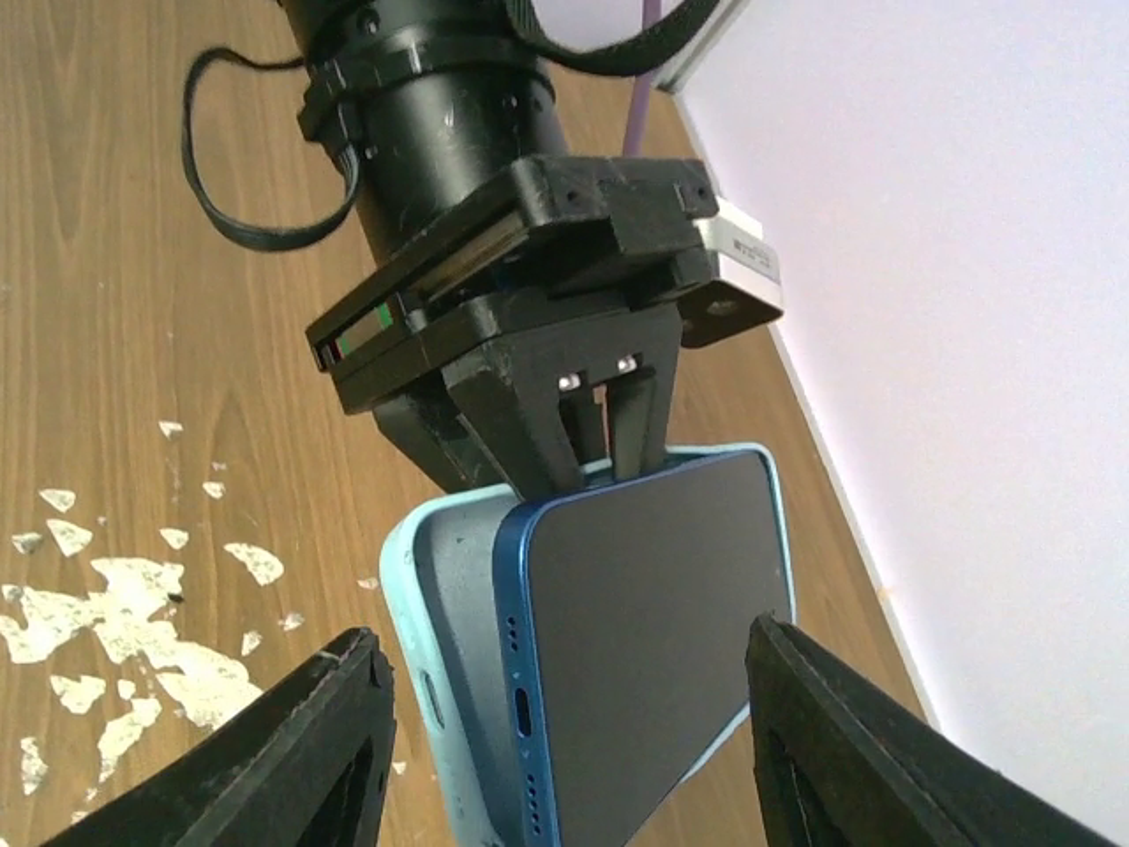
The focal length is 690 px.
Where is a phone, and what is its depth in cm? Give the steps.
Location: (632, 586)
Endpoints: (629, 482), (668, 793)
Size in pixels = √((668 - 629)² + (793 - 482)²) = 313 px
Actual size ≈ 6.9 cm
Distance from the camera = focal length · actual size / size in pixels = 690 · 6.9 / 313 = 15.2 cm
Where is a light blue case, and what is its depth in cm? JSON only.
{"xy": [456, 671], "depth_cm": 13.7}
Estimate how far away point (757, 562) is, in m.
0.214
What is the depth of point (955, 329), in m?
0.496
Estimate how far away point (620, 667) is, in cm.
14.1
